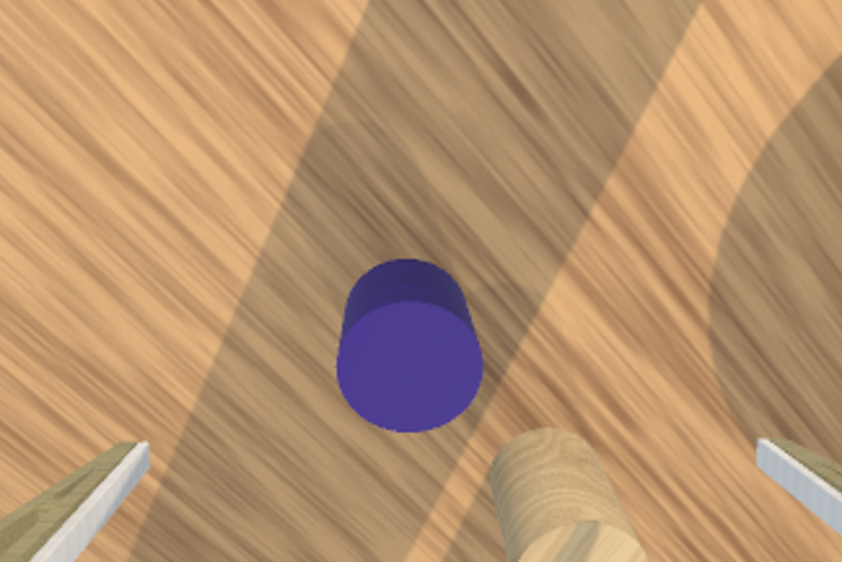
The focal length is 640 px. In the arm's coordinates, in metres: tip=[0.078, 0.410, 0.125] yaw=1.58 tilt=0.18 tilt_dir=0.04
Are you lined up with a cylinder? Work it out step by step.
Cylinder: at (408, 348)
Spot straight below the gripper: (434, 343)
Offset right in the image ≈ -0.007 m
Offset up in the image ≈ -0.002 m
Image right, in the arm's axes = (cos(yaw), sin(yaw)) = (cos(1.58), sin(1.58)) = (-0.009, 1.000)
Image up, in the arm's axes = (-sin(yaw), cos(yaw)) = (-1.000, -0.009)
Move = offset right × image right + offset up × image up = -0.007 × (-0.009, 1.000) + (-0.002) × (-1.000, -0.009) = (0.002, -0.007) m
Goal = tip + move = (0.078, 0.410) + (0.002, -0.007) = (0.080, 0.403) m
Length of the move = √(0.002² + (-0.007)²) = 0.007 m
Lined up (within 0.02 m)? 0.007 < 0.02, so yes
